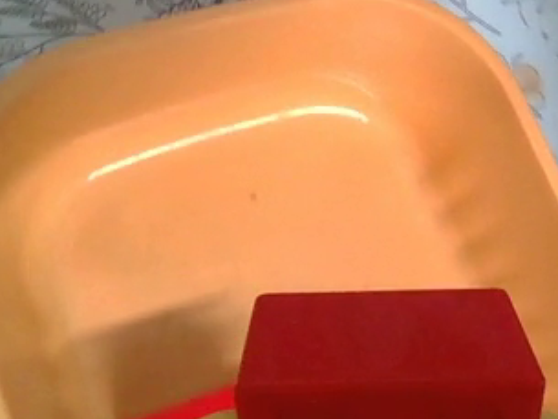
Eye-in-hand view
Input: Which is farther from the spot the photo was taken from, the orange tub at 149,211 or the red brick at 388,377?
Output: The orange tub
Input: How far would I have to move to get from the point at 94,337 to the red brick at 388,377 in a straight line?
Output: 0.171 m
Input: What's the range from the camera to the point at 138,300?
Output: 0.235 m
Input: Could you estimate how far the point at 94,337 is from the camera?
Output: 0.229 m
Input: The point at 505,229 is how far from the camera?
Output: 0.229 m
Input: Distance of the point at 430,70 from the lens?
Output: 0.226 m
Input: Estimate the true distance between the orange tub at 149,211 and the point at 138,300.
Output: 0.029 m
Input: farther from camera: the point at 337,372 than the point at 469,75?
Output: No
